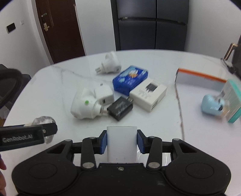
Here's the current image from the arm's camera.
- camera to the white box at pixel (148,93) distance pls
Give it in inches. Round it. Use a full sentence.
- Seen from the camera, the white box at pixel (148,93) lies at a depth of 9 inches.
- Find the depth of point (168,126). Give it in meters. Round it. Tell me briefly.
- The range from the camera to point (168,126) is 0.21 meters.
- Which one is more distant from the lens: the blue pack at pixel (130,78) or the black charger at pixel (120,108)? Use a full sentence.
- Between the blue pack at pixel (130,78) and the black charger at pixel (120,108), the greater distance from the camera belongs to the blue pack.
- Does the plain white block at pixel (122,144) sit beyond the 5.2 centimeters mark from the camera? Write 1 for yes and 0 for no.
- 1
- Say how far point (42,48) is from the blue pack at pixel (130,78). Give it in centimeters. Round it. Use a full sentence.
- The direct distance between point (42,48) and the blue pack at pixel (130,78) works out to 231 centimeters.
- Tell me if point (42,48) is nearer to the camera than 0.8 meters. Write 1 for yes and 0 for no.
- 0
